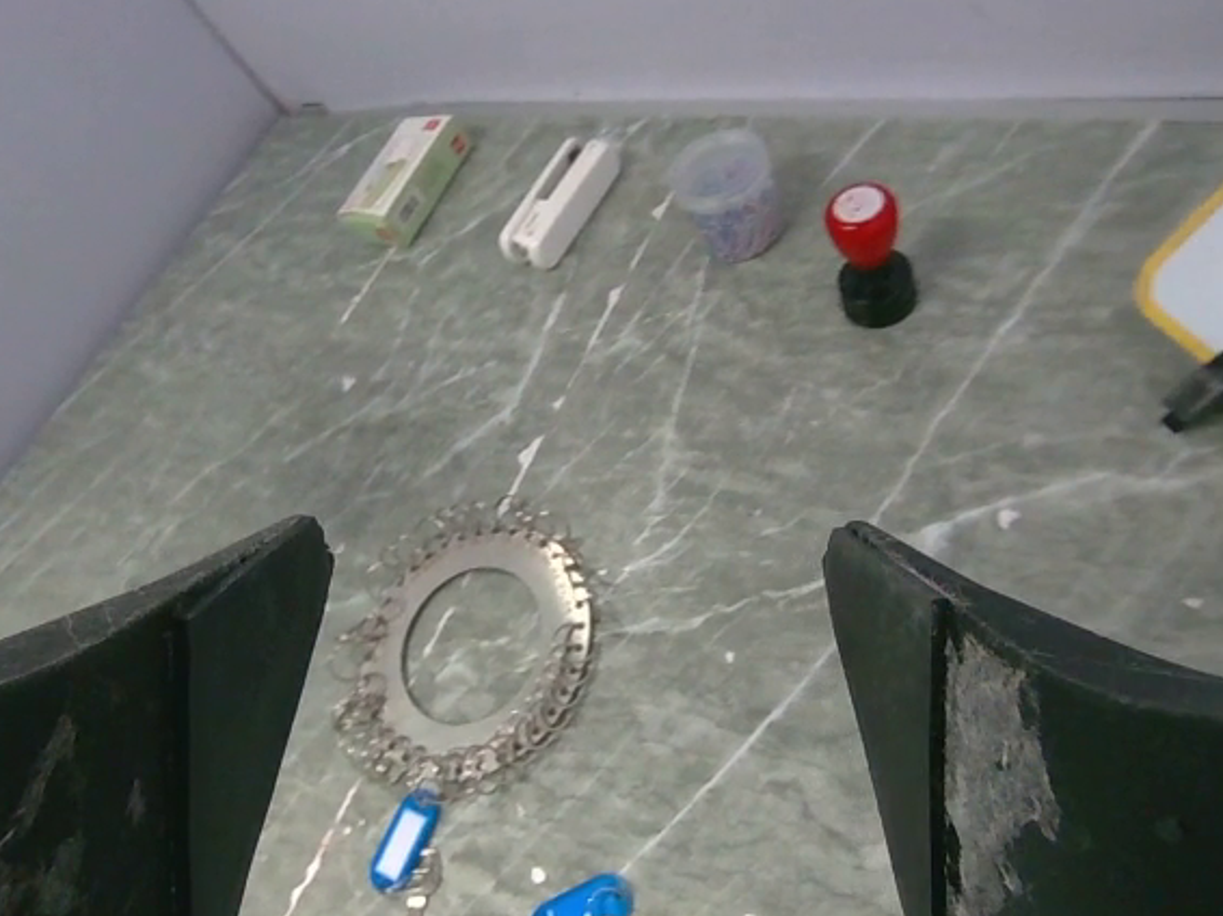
Do you think the green-white box at pixel (398, 191) is too wide for the gripper fingers if they open to 30 mm? Answer: Yes.
Which way must the green-white box at pixel (398, 191) move to be centred horizontally in the photo, right or left? Answer: Right.
Depth from the camera, the green-white box at pixel (398, 191) as reference: is the small blue key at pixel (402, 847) closer or farther? Answer: Closer.
As seen in the frame, should the green-white box at pixel (398, 191) be carried up or down to reach the small blue key? Answer: Down.
Without touching the camera, which way should the small blue key be moved sideways so that it's centred horizontally in the frame? Answer: Right.
